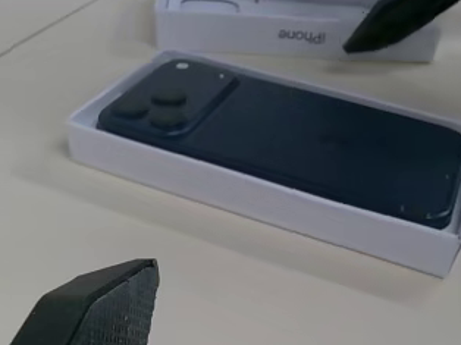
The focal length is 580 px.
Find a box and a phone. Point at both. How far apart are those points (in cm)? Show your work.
Box: pixel (413, 245), depth ≈ 21.7 cm
Phone: pixel (347, 151), depth ≈ 24.2 cm
Gap in the image plane ≈ 4.4 cm
Depth gap = 24.2 − 21.7 = 2.5 cm
Total distance = √(gap in the image plane² + depth gap²) = √(4.4² + 2.5²) = 5.1 cm
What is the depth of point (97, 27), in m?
0.374
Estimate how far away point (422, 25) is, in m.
0.329
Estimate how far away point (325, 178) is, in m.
0.227
